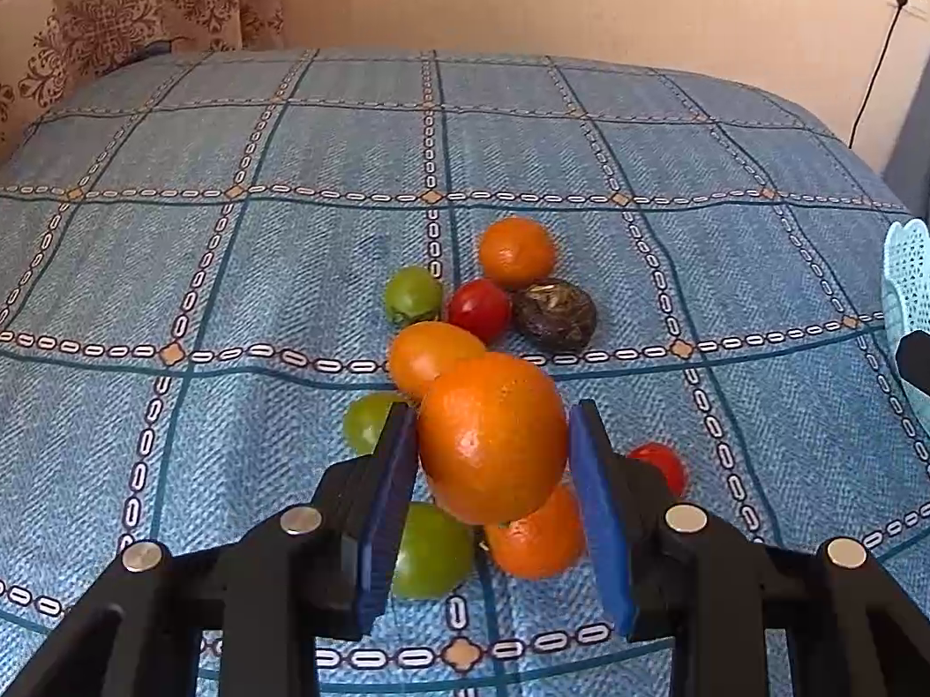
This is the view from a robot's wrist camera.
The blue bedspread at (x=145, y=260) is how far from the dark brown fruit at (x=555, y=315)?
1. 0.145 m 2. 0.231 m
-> 2. 0.231 m
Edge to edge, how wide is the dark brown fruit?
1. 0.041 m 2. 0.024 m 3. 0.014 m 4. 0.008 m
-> 1. 0.041 m
